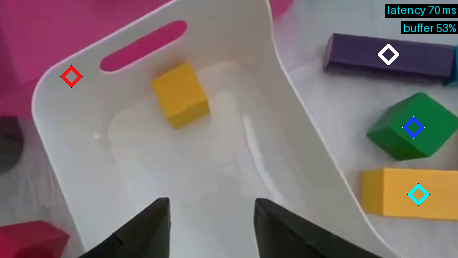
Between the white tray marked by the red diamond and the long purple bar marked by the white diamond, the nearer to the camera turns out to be the white tray.
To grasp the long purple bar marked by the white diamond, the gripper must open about 2.4 centimeters.
